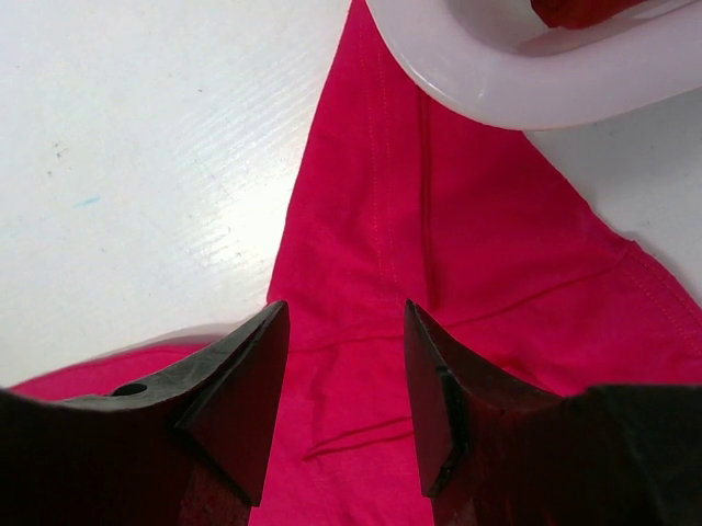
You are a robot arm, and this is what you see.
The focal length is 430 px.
> So how far away from us is the crimson t-shirt at pixel [461, 241] in this picture? (in centimeters) Leave out the unit.
20.1
> What is the distance between the camera and the basket at pixel [527, 88]? (in centimeters) Leave out the unit.
8.8
> From where this photo was taken, how far away is the spot at [353, 47]? (in centimeters) Leave out the unit.
18.9
> how far is it the basket at pixel [527, 88] to the crimson t-shirt at pixel [461, 241]
(in centimeters) Leave out the unit.
11.7
> How much distance separates the camera from the spot at [88, 216]? (in centimeters) Leave out the unit.
25.7
> how far away is the spot at [98, 377] from the camera in this shot
(in centimeters) Leave out the unit.
29.2
> Is the spot at [26, 105] farther from the camera than the spot at [680, 265], or is it the other way around?
spot at [26, 105]
> Can you tell how far the spot at [343, 442] is from the camera? (in centimeters) Leave out the unit.
25.1
